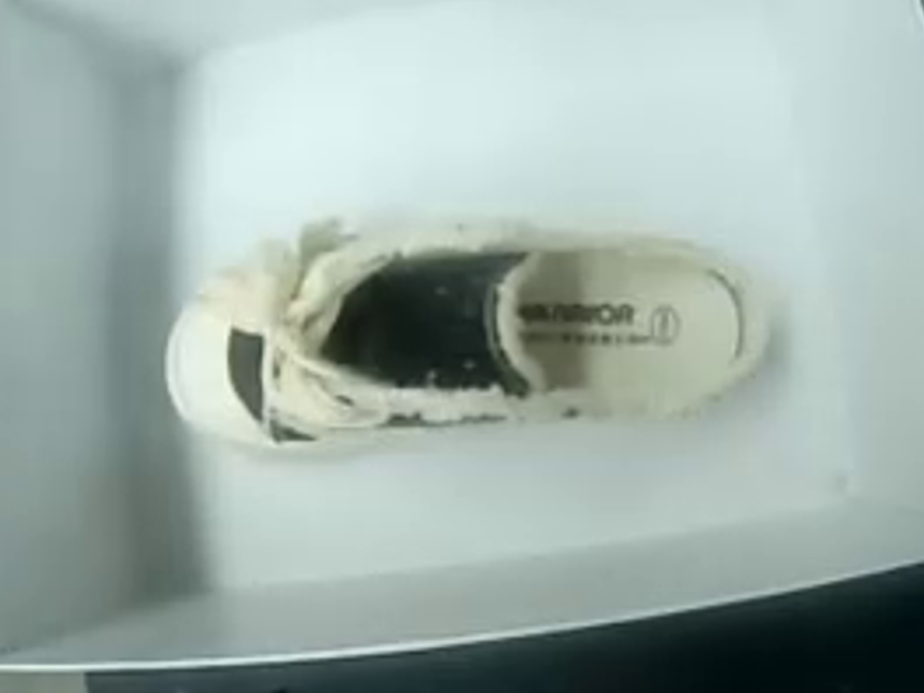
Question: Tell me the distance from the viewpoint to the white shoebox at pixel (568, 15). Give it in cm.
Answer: 34.0 cm.

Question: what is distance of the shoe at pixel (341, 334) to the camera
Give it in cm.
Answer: 27.7 cm.

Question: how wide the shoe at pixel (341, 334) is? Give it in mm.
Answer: 69 mm.

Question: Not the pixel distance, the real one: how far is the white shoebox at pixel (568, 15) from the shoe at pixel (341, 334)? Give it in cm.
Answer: 21.1 cm.

